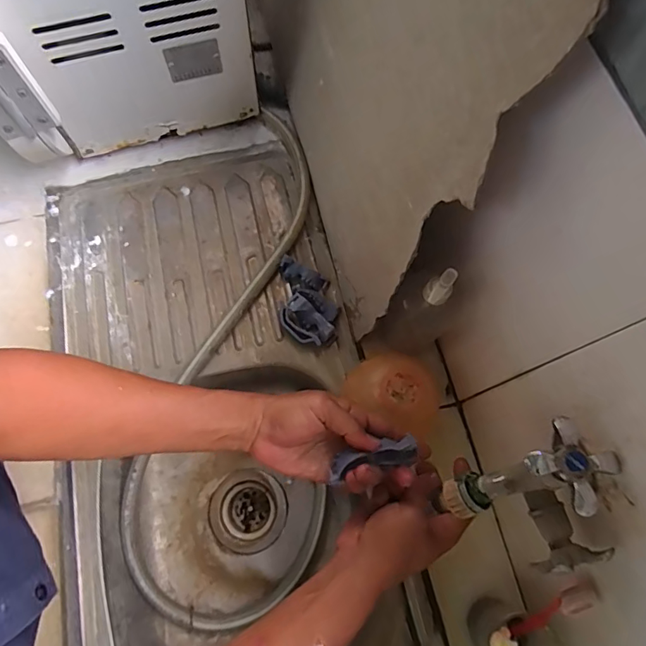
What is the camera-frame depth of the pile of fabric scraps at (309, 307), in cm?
63.6
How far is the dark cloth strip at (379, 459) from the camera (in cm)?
42.9
